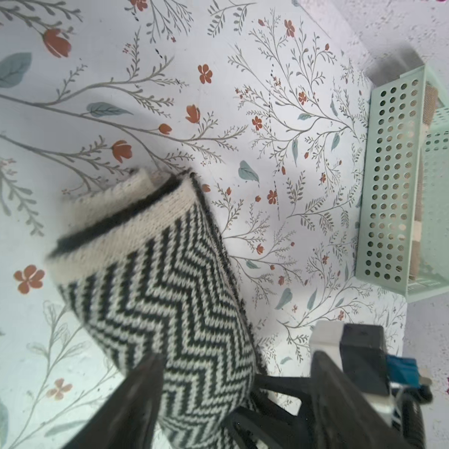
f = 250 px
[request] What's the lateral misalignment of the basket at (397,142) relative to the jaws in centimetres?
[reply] right 24.1cm
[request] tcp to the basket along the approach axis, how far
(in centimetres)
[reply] 33.7cm
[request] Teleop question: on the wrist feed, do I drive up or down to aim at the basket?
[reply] up
